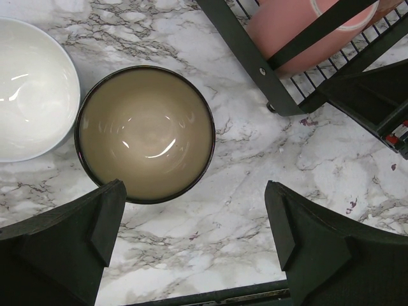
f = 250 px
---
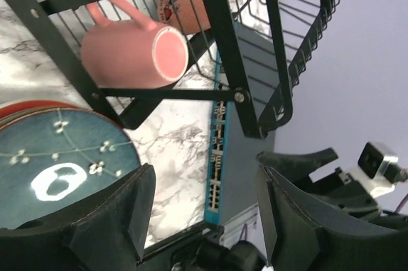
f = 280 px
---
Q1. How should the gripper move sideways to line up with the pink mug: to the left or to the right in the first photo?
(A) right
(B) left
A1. A

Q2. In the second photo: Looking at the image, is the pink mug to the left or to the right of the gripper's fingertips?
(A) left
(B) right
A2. A

